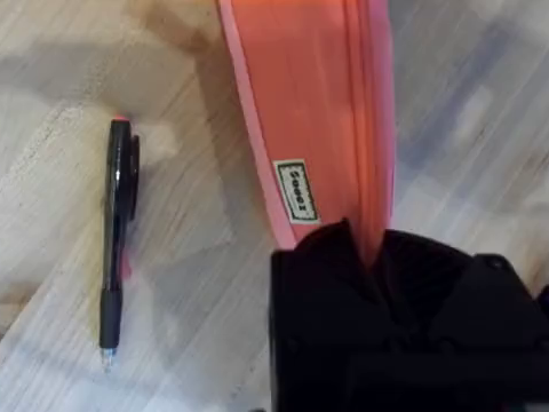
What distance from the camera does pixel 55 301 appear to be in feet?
0.75

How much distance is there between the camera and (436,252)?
14.7 centimetres

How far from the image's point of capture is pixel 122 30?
0.725ft

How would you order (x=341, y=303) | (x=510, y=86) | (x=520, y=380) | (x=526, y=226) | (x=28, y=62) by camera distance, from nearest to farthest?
1. (x=520, y=380)
2. (x=341, y=303)
3. (x=28, y=62)
4. (x=510, y=86)
5. (x=526, y=226)

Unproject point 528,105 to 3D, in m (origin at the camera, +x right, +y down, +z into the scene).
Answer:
(0.188, -0.074, 0.314)

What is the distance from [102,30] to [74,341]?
173 mm

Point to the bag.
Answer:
[301, 103]

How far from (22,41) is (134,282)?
139 mm

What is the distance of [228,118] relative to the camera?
0.804ft

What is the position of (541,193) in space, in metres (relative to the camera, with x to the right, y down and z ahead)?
(0.208, -0.009, 0.331)

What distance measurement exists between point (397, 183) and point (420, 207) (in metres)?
0.03

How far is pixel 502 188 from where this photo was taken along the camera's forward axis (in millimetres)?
318

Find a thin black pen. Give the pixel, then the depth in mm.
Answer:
(117, 246), 228 mm

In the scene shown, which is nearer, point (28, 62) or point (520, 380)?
point (520, 380)

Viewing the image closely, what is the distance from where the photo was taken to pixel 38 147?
21.6 cm

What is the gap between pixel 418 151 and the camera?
28.9 centimetres

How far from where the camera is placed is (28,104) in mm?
212

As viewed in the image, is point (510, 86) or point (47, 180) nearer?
point (47, 180)

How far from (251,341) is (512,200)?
224mm
